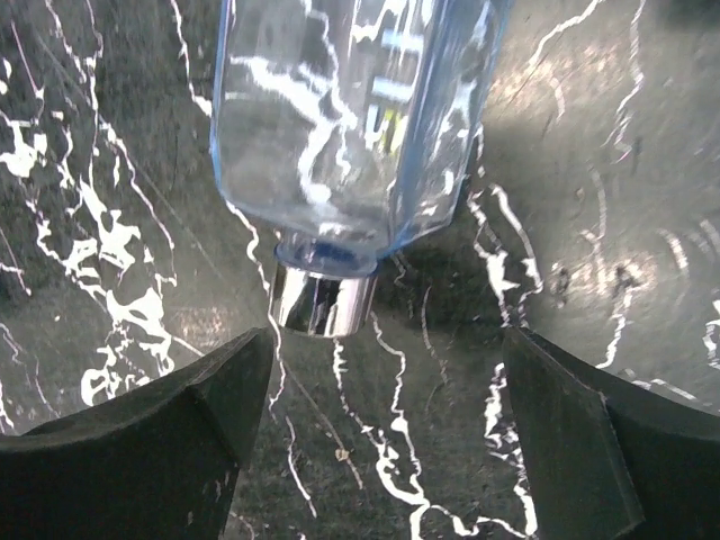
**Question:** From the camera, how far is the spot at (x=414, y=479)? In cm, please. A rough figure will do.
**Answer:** 22 cm

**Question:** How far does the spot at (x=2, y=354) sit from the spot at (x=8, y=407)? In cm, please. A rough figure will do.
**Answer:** 3 cm

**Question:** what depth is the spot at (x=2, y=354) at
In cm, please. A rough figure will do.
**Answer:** 25 cm

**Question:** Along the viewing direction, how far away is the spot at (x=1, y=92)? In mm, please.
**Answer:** 212 mm

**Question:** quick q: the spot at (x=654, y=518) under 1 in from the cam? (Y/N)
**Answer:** N

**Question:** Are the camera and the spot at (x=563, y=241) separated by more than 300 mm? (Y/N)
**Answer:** N

